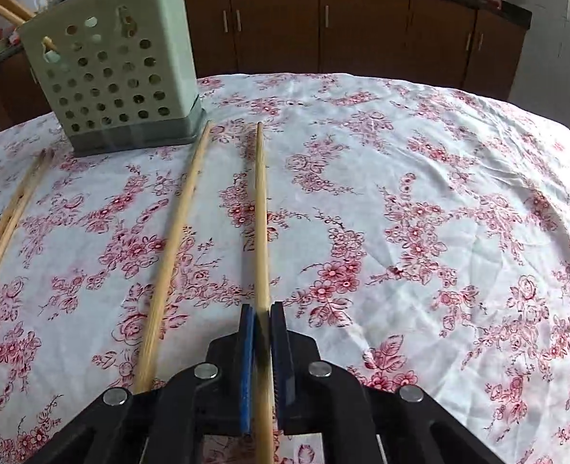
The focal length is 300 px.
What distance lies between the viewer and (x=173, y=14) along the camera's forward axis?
15.1cm

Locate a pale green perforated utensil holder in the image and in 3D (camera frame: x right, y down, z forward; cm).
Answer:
[115,71], at (-12.1, -11.9, 16.6)

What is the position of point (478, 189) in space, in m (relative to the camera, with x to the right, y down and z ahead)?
(0.150, -0.033, 0.191)

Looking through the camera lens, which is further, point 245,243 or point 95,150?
point 95,150

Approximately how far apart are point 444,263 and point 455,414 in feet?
0.269

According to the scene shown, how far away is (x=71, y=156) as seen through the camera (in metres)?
0.223

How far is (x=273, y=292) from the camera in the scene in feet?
0.453

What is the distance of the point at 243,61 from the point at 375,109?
1.176 m

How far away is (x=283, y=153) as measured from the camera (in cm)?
21.1

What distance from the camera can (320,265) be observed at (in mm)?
148

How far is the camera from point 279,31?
42.77 inches

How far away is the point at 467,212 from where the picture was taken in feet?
0.571

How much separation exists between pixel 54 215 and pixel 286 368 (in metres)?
0.203

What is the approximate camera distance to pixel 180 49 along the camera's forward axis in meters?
0.175

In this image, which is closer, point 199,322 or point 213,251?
point 199,322

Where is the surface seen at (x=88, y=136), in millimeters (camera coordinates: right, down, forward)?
(-171, -86, 209)

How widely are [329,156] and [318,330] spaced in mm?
130

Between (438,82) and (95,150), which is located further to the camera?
(438,82)
